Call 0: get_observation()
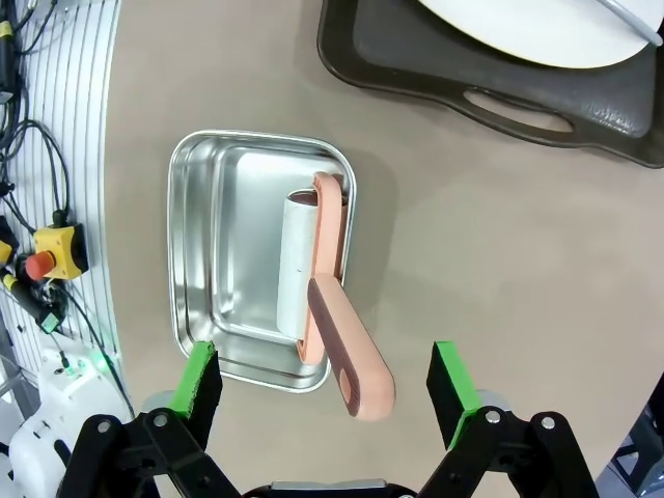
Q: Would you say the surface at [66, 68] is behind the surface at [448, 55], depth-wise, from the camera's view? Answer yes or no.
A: yes
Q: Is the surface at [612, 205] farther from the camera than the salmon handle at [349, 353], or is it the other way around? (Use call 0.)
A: the surface at [612, 205]
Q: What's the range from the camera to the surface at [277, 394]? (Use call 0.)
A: about 34.6 centimeters
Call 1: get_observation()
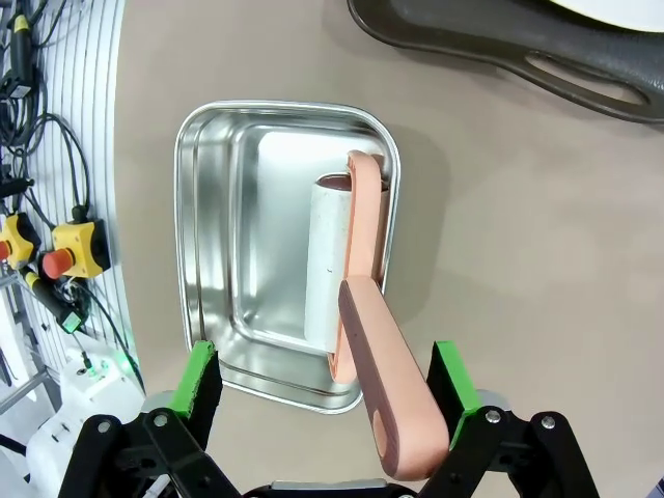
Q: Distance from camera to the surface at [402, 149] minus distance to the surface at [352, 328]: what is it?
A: about 6.1 centimeters
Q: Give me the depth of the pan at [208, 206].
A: about 23.7 centimeters
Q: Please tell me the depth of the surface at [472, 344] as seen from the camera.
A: about 24.8 centimeters
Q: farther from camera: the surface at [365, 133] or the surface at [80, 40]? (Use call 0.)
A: the surface at [80, 40]
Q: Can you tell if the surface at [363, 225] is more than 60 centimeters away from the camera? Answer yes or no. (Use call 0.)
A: no
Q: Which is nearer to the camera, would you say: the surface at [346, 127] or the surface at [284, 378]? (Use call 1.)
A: the surface at [346, 127]
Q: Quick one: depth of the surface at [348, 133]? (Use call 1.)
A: about 22.2 centimeters
